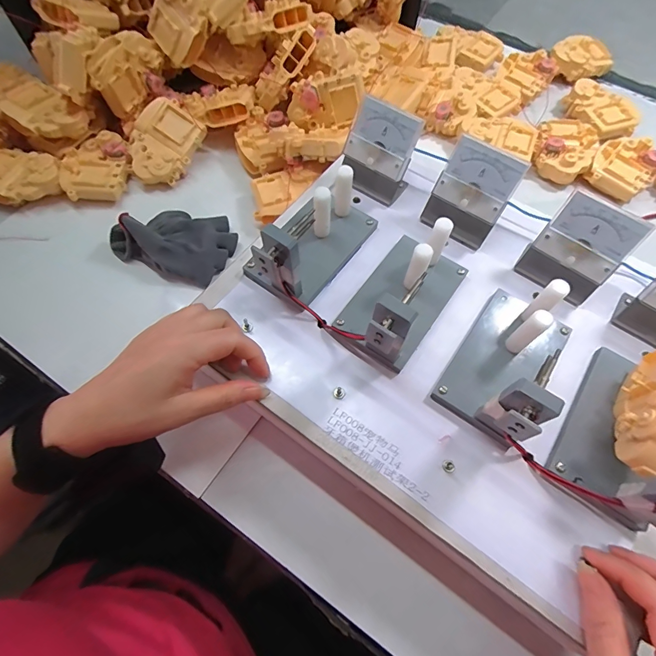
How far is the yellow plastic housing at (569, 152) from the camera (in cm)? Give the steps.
Edges: (533, 152), (596, 152)
Physical span ≈ 8.0 cm
Apparent span = 596 − 533 = 63 px
Focal length ≈ 390 px
Depth = focal length × physical span / apparent span = 390 × 8.0 / 63 = 49.5 cm
